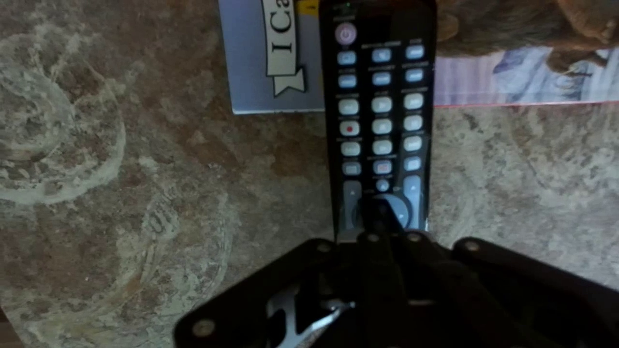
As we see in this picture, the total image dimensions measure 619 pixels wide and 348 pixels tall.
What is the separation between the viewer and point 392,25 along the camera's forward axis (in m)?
0.138

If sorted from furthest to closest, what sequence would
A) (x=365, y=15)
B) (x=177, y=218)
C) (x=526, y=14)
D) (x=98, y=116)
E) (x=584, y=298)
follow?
(x=177, y=218)
(x=98, y=116)
(x=526, y=14)
(x=365, y=15)
(x=584, y=298)

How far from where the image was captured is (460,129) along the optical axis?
7.18 inches

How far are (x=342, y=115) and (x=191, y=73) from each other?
7.9 centimetres

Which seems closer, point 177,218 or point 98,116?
point 98,116

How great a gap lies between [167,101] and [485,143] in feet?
0.542

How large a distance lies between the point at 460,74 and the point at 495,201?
7.6 centimetres

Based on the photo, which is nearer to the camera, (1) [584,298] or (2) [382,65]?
(1) [584,298]

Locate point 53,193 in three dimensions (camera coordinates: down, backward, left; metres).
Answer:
(0.009, -0.200, 0.146)

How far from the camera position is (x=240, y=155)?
19.0 cm

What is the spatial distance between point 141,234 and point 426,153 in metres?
0.166

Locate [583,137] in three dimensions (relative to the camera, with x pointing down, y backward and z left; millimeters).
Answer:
(-20, -183, -140)

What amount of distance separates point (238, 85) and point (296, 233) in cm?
8.9

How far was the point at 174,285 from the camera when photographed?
222 mm

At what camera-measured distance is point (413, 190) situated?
16.3 cm

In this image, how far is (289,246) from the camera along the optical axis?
0.690ft

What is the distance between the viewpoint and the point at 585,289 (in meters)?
0.098

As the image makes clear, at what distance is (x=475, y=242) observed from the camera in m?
0.121

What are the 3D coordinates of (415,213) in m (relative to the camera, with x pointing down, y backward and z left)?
(0.017, -0.167, -0.049)

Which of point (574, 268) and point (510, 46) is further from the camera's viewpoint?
point (574, 268)

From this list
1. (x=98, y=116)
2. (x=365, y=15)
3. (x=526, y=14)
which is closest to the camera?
(x=365, y=15)

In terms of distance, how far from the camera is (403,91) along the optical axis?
0.481ft

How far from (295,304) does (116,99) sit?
0.141 m
